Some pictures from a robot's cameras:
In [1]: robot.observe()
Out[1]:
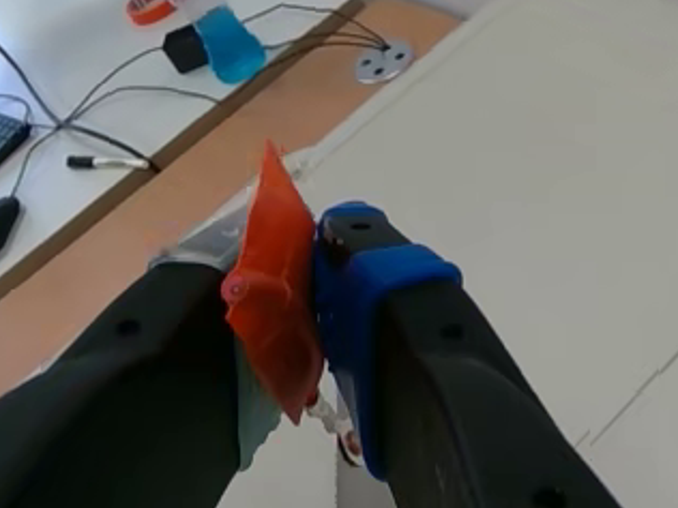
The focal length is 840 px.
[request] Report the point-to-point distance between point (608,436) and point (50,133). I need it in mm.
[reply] 965
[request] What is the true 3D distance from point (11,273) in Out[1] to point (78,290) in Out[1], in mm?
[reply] 112
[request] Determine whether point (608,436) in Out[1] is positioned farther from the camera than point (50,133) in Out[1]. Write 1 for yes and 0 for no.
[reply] 0
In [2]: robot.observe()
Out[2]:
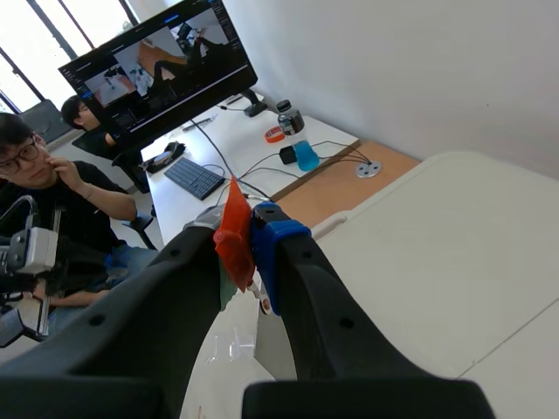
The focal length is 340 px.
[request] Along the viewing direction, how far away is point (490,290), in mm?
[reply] 369
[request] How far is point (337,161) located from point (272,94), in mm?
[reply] 729
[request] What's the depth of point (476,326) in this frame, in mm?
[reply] 348
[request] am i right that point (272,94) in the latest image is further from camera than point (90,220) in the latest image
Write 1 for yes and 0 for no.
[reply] 1
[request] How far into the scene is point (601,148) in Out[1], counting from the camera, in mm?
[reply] 444
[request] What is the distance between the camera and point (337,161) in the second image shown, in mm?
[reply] 1046
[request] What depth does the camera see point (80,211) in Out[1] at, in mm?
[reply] 985
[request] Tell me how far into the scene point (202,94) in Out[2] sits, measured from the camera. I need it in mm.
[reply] 1314
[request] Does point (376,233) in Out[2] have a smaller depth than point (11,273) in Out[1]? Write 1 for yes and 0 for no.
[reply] 1
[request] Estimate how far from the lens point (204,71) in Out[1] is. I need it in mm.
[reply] 1081
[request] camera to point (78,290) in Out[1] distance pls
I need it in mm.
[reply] 905
